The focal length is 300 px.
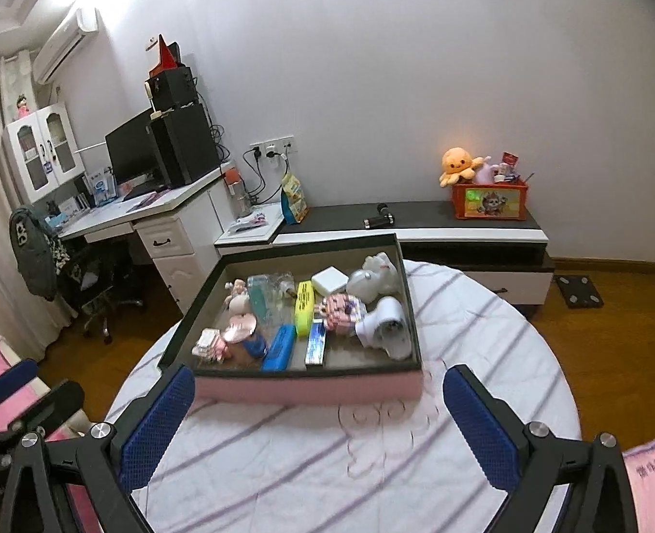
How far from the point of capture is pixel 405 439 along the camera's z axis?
8.99 inches

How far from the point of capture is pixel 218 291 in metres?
0.439

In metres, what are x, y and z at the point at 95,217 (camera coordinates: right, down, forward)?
(-1.436, -0.328, 1.431)

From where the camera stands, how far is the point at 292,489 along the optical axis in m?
0.204

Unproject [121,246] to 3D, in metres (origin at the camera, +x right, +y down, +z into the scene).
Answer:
(-1.433, -0.157, 1.722)

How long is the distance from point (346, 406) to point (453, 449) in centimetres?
11.4

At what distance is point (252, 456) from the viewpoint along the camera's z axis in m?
0.236

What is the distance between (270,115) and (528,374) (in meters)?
1.457

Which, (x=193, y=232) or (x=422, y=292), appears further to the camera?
(x=193, y=232)

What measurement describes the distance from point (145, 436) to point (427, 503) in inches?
8.73

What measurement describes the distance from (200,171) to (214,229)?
0.992 ft

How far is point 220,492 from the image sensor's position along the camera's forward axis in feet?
0.667

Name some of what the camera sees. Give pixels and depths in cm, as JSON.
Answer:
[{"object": "white striped cloth", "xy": [322, 483], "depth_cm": 20.7}]

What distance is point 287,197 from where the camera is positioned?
1.339 m

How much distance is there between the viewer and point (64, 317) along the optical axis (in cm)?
175.0

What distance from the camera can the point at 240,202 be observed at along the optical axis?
1487 mm

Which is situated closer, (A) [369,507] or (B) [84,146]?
(A) [369,507]

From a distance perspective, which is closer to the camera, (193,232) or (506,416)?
(506,416)
